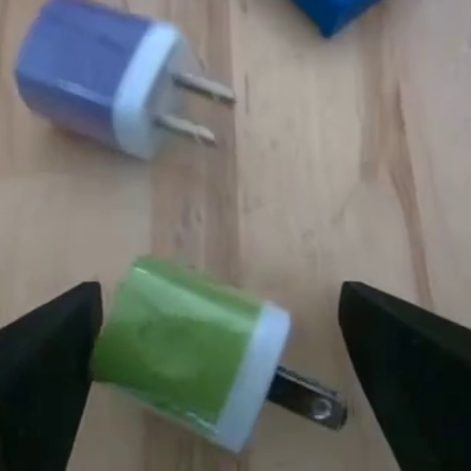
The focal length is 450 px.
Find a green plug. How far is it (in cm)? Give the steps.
Location: (195, 349)
Edge pixels: (107, 318), (270, 385)
Apparent span = √((270 - 107)² + (385 - 318)²) = 176 px
True span ≈ 3.2 cm
Depth = focal length · true span / apparent span = 450 · 3.2 / 176 = 8.2 cm
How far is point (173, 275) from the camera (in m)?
0.089
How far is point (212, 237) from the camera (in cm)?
11.8
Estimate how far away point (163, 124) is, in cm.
11.3
